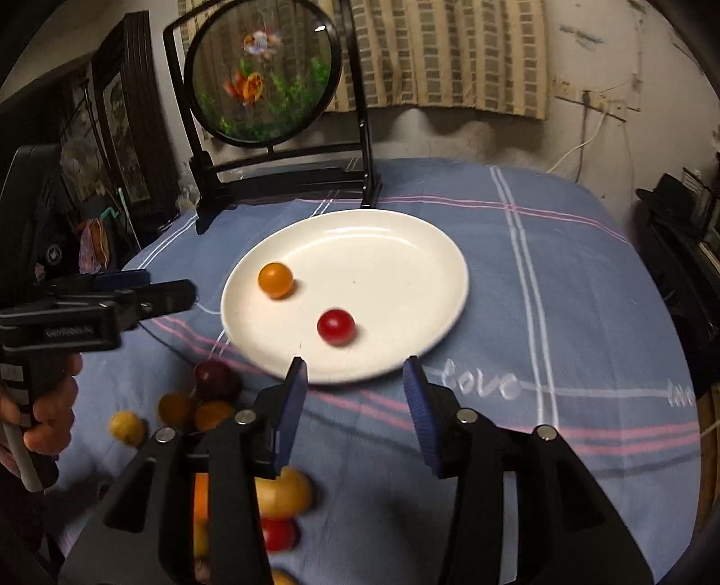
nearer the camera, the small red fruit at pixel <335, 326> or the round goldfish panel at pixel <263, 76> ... The small red fruit.
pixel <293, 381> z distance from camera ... 0.099 m.
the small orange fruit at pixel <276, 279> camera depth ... 0.284 m.
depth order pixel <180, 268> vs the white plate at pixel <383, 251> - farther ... Pixel <180, 268>.
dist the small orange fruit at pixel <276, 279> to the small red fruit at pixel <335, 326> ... 0.097 m.
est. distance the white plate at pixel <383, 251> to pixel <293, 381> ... 0.254 m.
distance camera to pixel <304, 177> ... 0.452 m.
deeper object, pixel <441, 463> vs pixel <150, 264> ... Pixel <150, 264>.
